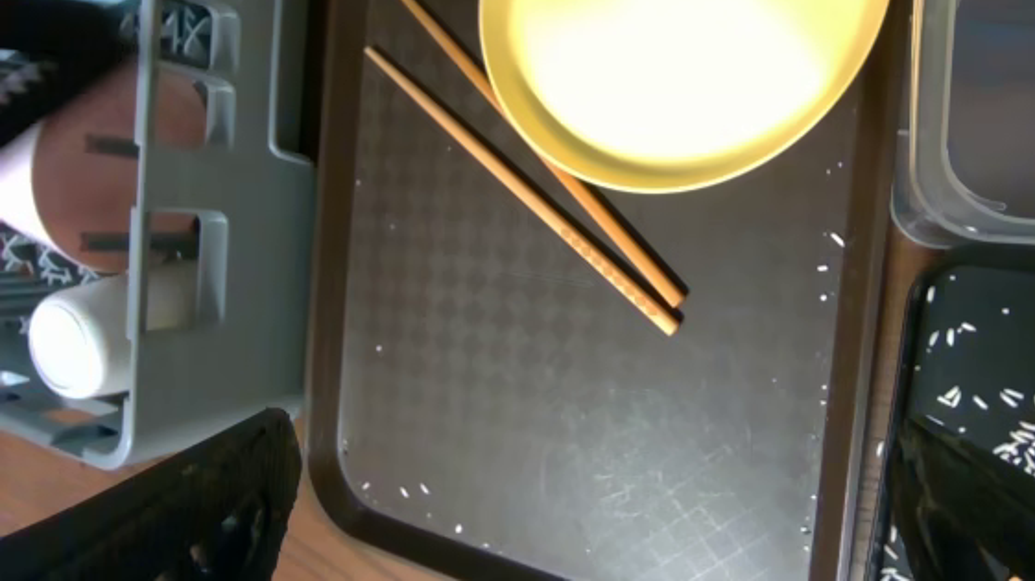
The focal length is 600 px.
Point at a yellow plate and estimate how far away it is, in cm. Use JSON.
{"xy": [678, 28], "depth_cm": 27.7}
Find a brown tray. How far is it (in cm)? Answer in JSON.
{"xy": [617, 458], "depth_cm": 29.2}
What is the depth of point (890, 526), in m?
0.24
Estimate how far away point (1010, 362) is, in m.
0.23
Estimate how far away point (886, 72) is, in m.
0.24
